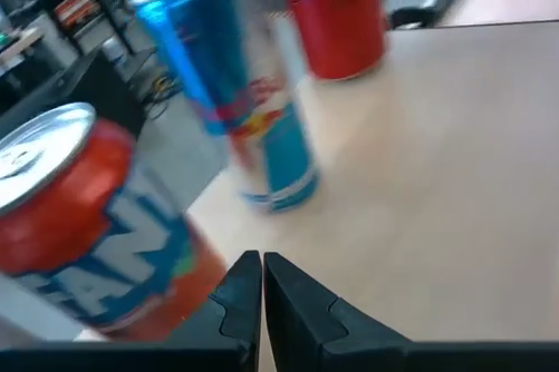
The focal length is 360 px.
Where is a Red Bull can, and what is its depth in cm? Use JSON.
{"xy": [211, 33], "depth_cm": 14.1}
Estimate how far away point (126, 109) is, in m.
2.429
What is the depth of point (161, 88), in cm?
287.4
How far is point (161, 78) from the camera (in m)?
2.996
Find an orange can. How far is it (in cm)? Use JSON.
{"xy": [75, 222], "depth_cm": 10.8}
